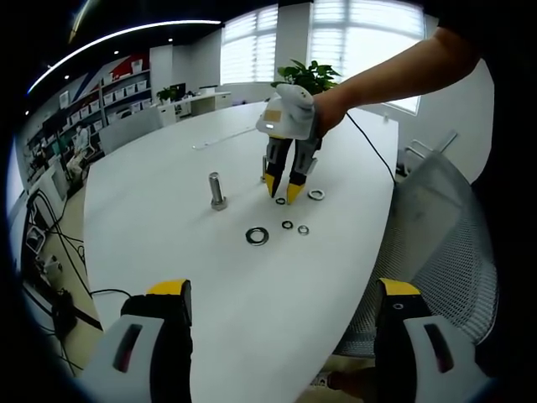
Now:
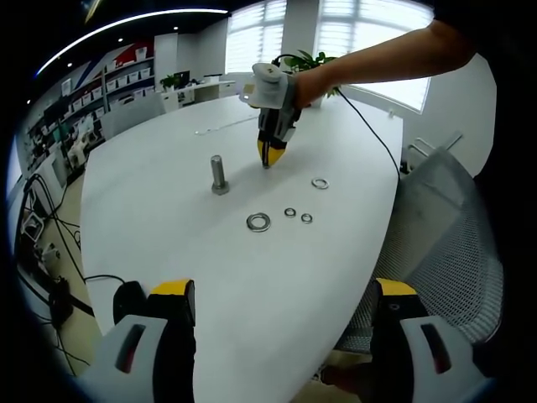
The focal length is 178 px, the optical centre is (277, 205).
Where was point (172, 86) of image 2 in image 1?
[168, 99]
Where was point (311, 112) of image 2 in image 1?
hidden
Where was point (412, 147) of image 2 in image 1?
[408, 149]
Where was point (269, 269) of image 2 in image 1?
[268, 281]
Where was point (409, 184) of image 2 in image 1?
[408, 187]
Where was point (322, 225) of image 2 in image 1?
[319, 236]
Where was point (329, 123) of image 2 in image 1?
hidden
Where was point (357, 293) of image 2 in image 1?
[355, 301]
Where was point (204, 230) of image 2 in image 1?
[204, 245]
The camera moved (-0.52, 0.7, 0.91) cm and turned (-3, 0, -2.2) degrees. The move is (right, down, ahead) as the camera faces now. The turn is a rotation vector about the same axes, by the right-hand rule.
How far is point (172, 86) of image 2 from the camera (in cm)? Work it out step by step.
Same point in image 1: (168, 99)
Lens distortion: too large to triangulate
Estimated depth ≈ 209.2 cm
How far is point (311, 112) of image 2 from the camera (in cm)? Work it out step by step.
Same point in image 1: hidden, so can't triangulate
Estimated depth ≈ 82.3 cm
